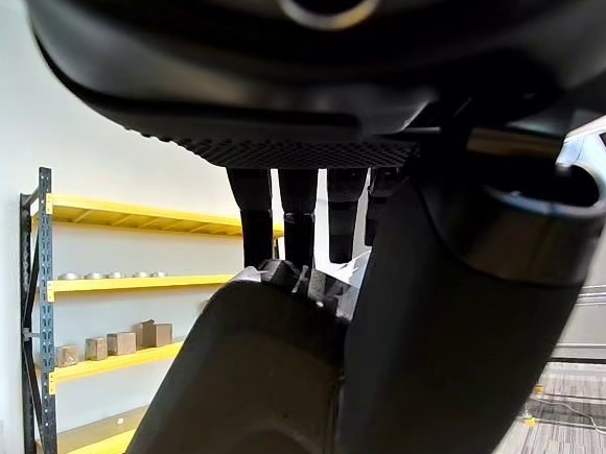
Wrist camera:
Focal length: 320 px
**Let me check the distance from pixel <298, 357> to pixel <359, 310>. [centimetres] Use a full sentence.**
The distance separating pixel <298, 357> and pixel <359, 310> is roughly 3.0 cm.

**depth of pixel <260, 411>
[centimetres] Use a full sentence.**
Pixel <260, 411> has a depth from the camera of 10.0 cm.

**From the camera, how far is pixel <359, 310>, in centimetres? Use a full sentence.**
The distance between the lens and pixel <359, 310> is 8.3 cm.

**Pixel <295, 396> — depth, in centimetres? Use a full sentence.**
From where the picture was taken, pixel <295, 396> is about 9.7 cm away.

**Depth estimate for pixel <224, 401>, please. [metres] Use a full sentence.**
From the lens, pixel <224, 401> is about 0.107 m away.

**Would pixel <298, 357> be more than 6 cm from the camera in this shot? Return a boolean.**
True

